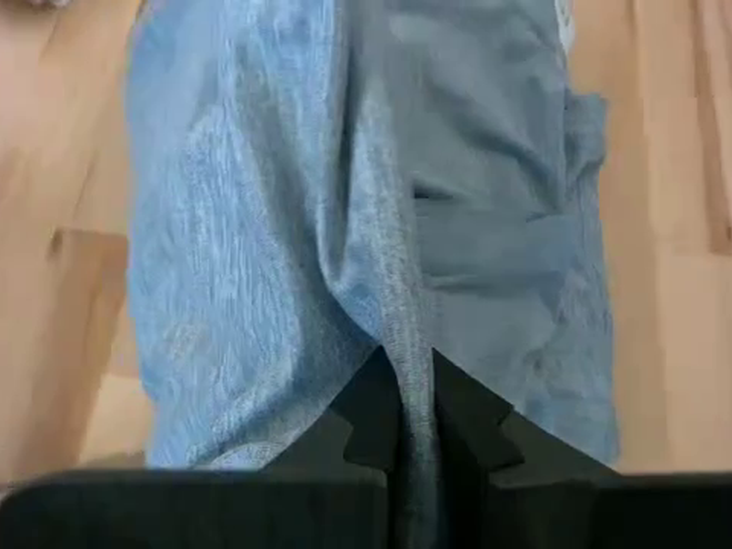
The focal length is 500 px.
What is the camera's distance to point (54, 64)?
29.4 centimetres

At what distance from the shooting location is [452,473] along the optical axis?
7.2 cm

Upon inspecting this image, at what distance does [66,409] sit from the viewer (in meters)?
0.230

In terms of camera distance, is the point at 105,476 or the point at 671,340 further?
the point at 671,340

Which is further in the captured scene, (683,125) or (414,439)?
(683,125)

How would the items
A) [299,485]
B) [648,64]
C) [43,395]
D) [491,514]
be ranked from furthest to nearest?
[648,64] > [43,395] > [491,514] > [299,485]

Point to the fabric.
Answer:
[371, 229]

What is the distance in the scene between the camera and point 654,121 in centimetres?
30.4

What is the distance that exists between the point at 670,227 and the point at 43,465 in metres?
0.345

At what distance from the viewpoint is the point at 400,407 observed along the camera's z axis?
0.076 meters

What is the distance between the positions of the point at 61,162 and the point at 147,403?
147 mm

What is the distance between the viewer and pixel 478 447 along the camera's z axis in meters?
0.063

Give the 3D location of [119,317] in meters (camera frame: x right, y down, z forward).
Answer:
(-0.124, 0.022, 0.246)

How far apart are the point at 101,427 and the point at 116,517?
227 mm

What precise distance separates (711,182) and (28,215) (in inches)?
15.25

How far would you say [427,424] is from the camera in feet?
0.267

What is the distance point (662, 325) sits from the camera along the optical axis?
0.853 ft

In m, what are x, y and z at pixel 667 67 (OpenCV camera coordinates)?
(0.194, -0.133, 0.319)
